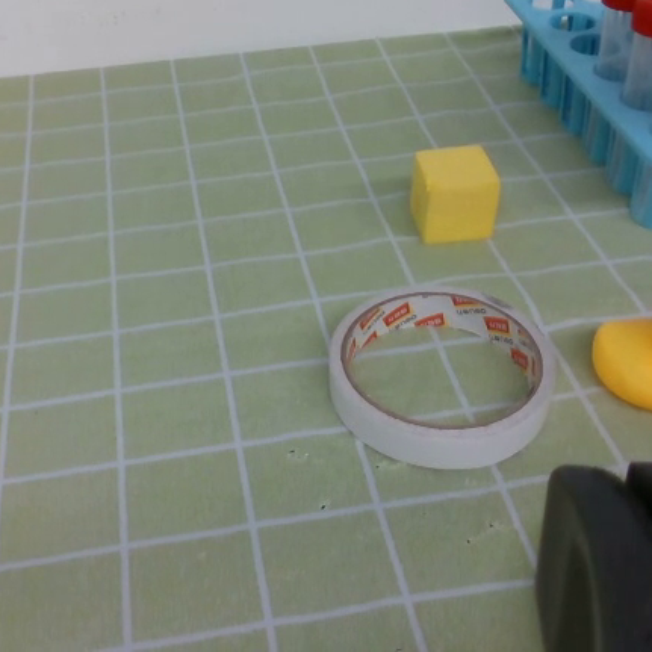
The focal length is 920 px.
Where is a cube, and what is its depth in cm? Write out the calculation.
Pixel: (454, 197)
Edge pixels: (451, 149), (459, 239)
Span in pixels = √((459 − 451)² + (239 − 149)²) = 90 px
Actual span ≈ 4.9 cm
Distance from the camera = focal length × actual span ÷ span in pixels = 920 × 4.9 ÷ 90 = 50.1 cm
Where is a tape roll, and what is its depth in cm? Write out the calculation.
Pixel: (404, 439)
Edge pixels: (330, 377), (554, 377)
Span in pixels = 554 − 330 = 224 px
Actual span ≈ 9.5 cm
Distance from the camera = focal length × actual span ÷ span in pixels = 920 × 9.5 ÷ 224 = 39.0 cm
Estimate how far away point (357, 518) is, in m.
0.365
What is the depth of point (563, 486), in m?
0.108
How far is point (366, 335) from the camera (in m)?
0.437
